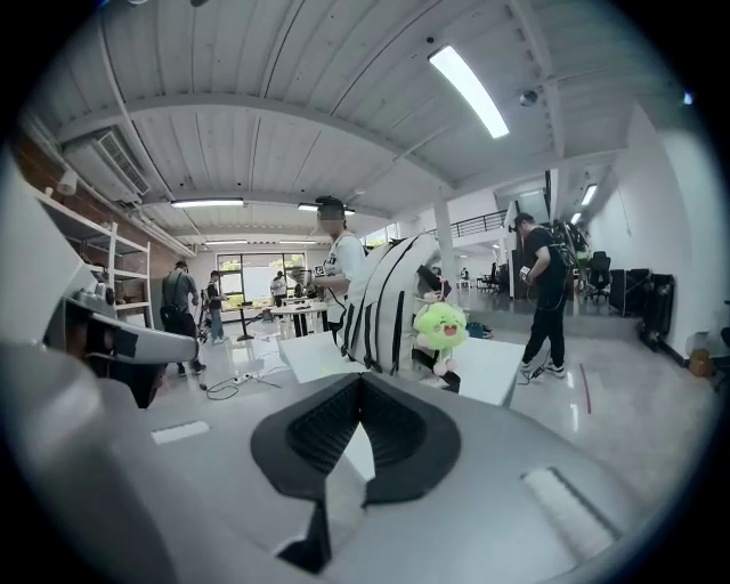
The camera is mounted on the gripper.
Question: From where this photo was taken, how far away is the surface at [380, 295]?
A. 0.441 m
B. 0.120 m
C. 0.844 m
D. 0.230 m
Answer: A

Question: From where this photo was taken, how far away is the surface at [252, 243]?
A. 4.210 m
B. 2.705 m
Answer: A

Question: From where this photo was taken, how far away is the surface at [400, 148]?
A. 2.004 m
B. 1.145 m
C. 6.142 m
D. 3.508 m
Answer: A

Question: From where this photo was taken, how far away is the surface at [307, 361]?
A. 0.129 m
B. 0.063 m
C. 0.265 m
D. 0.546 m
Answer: D

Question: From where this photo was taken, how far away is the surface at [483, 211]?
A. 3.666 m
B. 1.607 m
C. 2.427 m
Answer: A

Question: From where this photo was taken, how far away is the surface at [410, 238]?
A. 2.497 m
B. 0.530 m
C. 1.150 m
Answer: B

